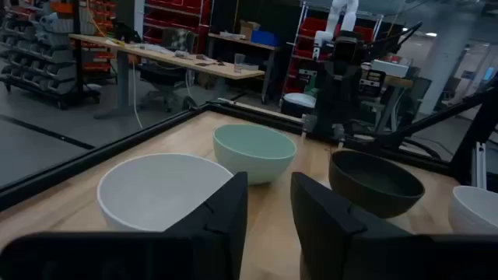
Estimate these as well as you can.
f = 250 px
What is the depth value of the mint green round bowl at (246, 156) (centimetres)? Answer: From the viewpoint of this photo, the mint green round bowl at (246, 156) is 38.4cm away.
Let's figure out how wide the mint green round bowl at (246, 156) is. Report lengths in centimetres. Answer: For the mint green round bowl at (246, 156), the width is 14.0cm.
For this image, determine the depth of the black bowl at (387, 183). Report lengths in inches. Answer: The camera sees the black bowl at (387, 183) at a depth of 18.2in.
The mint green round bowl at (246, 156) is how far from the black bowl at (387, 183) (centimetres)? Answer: The distance from the black bowl at (387, 183) to the mint green round bowl at (246, 156) is 27.6cm.
